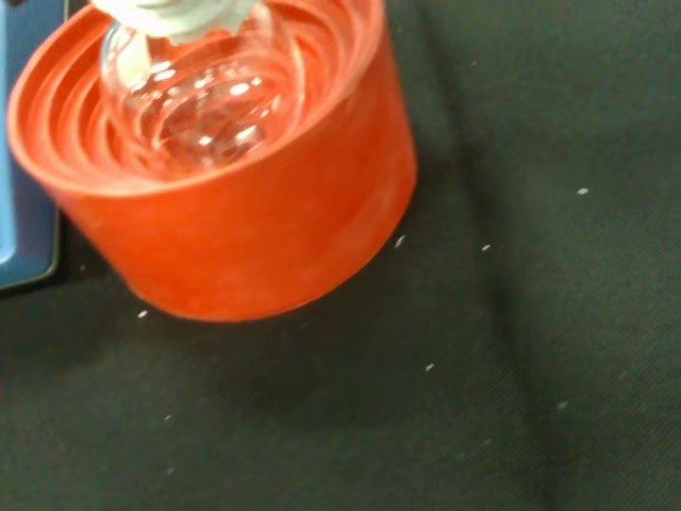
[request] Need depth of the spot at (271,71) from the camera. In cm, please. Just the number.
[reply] 16.3
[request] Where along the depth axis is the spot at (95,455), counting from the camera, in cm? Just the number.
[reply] 15.4
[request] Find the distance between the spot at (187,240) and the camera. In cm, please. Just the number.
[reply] 14.3
